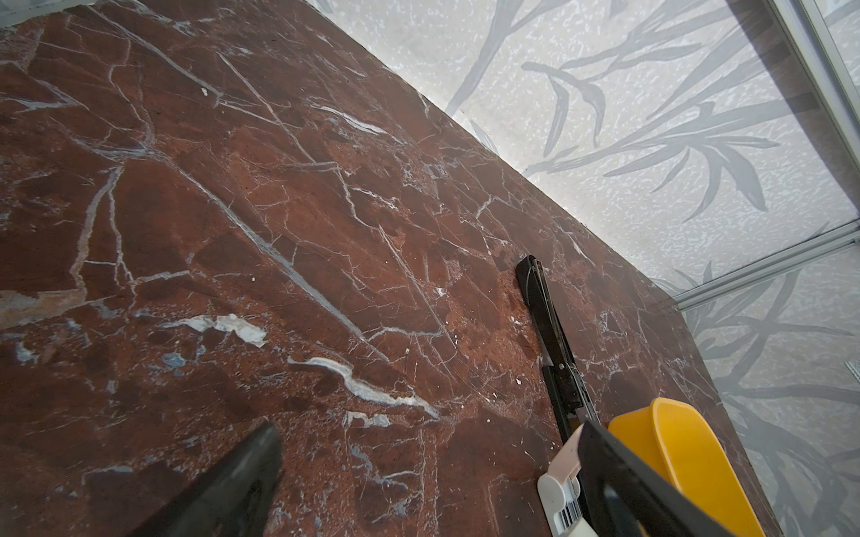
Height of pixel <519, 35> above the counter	15 cm.
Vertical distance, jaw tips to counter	13 cm.
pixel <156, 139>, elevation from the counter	0 cm.
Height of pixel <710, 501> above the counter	3 cm.
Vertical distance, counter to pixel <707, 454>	5 cm.
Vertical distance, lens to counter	22 cm.
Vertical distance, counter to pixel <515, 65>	12 cm.
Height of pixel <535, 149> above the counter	4 cm.
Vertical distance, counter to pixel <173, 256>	0 cm.
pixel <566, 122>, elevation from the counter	11 cm.
